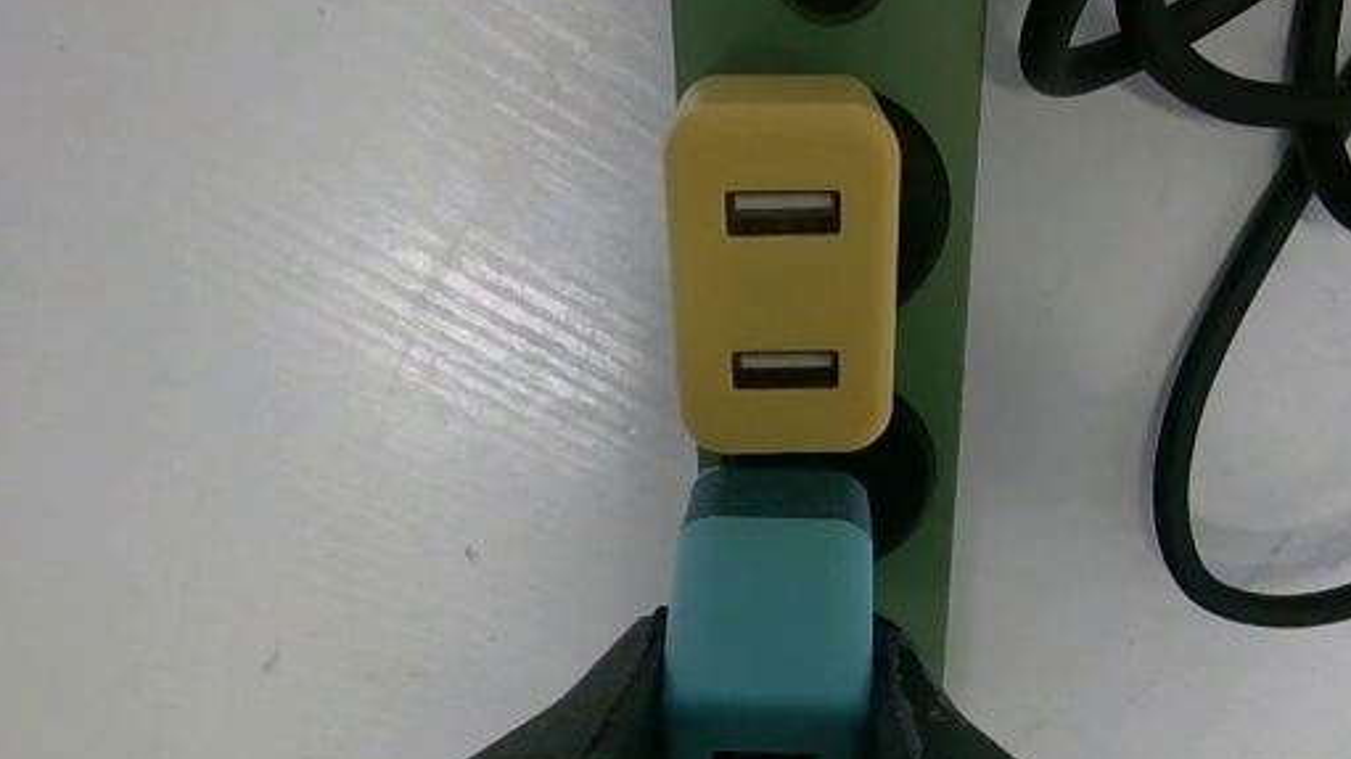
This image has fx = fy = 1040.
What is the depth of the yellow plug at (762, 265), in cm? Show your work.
Actual size ≈ 2.5 cm
Opposite edges: (672, 265), (894, 265)
Size in the image = 894 − 672 = 222 px
Depth = focal length × actual size / size in the image = 1040 × 2.5 / 222 = 11.7 cm
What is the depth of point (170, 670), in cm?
22.0
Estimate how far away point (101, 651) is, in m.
0.217
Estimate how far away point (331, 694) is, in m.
0.226
